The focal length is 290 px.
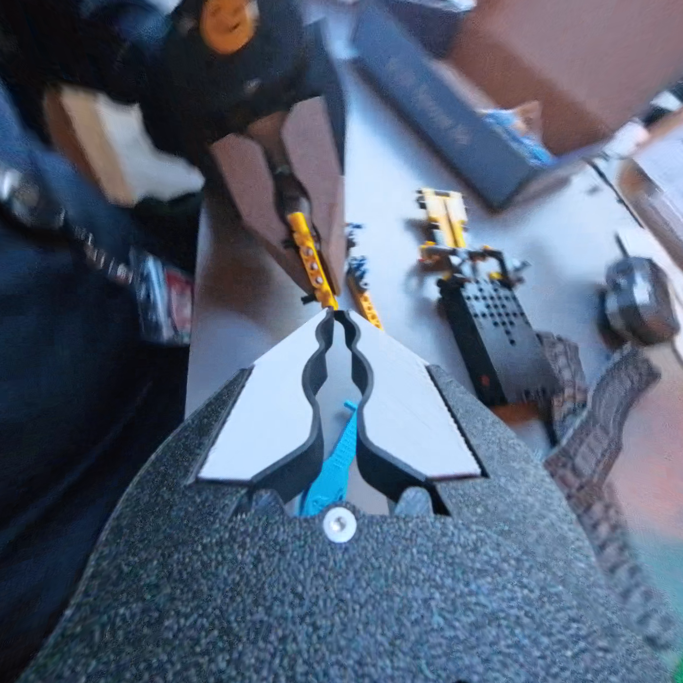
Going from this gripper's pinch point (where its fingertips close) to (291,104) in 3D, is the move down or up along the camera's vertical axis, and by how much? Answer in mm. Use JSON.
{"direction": "up", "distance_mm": 116}

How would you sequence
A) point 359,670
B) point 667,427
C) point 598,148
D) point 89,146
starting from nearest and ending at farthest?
point 359,670
point 667,427
point 598,148
point 89,146

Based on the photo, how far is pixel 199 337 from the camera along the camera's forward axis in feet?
0.600

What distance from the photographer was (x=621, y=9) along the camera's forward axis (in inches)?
14.65

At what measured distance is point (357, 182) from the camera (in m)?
0.291

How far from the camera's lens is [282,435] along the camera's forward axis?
0.239 ft

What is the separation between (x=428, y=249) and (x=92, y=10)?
306mm

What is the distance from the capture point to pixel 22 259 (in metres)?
0.145

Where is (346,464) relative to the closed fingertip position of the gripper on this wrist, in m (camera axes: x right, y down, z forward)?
(0.003, 0.084, 0.012)

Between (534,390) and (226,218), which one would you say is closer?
(534,390)

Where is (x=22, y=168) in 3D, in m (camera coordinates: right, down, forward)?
(-0.162, -0.088, 0.146)

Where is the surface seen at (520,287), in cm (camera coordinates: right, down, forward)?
(18.0, -5.5, 28.8)

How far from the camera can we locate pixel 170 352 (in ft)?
0.739

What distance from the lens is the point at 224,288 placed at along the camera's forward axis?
0.202m

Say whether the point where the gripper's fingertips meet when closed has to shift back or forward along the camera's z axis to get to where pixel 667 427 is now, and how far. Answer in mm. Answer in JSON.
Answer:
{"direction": "forward", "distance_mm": 104}

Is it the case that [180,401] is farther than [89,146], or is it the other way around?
[89,146]

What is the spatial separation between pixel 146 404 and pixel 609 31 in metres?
0.696

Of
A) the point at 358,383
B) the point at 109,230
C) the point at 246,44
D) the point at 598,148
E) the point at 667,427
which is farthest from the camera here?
the point at 598,148

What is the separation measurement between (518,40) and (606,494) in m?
0.613

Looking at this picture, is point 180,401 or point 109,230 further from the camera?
point 180,401

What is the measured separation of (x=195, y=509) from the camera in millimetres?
57

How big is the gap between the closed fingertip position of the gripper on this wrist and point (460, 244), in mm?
171

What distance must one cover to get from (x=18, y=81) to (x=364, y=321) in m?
0.374

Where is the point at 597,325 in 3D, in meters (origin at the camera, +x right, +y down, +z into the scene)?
(0.262, -0.016, 0.293)

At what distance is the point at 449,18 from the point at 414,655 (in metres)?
0.696

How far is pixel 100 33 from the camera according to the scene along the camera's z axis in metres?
0.216

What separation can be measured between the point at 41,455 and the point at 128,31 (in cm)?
29.6
